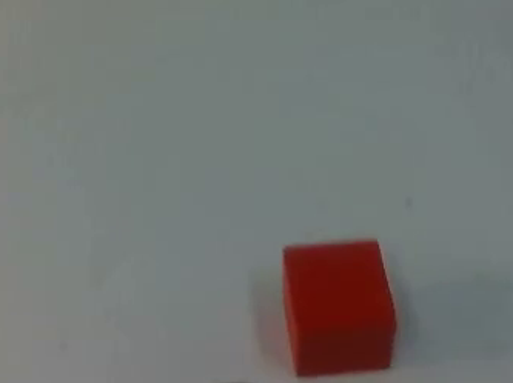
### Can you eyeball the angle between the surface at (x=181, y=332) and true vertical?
~90°

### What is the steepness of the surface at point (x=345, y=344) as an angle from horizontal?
~89°

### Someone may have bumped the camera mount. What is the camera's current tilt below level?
~51°

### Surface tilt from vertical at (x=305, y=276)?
~88°

